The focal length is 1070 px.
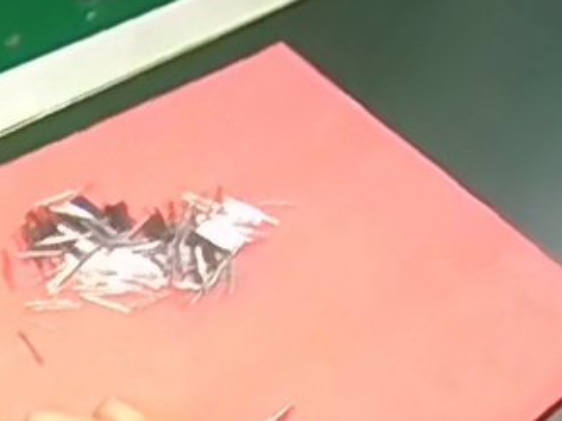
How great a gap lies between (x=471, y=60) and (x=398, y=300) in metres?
0.629

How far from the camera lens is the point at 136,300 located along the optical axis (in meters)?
0.502

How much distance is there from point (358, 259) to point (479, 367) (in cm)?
8.1

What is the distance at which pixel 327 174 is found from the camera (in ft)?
1.910

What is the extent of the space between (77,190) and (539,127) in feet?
2.353

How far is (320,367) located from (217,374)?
51 mm

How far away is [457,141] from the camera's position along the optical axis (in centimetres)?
120.7

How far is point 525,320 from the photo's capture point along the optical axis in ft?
1.775

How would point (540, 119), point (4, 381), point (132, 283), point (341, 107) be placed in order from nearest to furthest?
1. point (4, 381)
2. point (132, 283)
3. point (341, 107)
4. point (540, 119)

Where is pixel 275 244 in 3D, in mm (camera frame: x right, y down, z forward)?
(-3, 17, 547)

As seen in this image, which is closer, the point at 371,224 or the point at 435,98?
the point at 371,224

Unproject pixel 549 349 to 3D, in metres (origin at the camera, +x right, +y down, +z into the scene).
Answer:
(0.129, 0.067, 0.531)

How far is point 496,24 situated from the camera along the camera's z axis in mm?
1054

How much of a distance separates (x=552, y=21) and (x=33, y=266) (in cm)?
69.1

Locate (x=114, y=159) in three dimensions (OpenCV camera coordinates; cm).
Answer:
(-8.8, -2.7, 55.6)

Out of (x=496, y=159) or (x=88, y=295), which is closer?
(x=88, y=295)

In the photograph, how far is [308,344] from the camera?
0.513m

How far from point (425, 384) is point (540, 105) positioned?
672 millimetres

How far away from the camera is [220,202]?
557 mm

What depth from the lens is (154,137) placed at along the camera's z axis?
571 mm

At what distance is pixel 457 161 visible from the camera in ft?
4.028

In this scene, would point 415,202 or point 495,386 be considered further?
point 415,202

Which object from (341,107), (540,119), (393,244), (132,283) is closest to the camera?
(132,283)
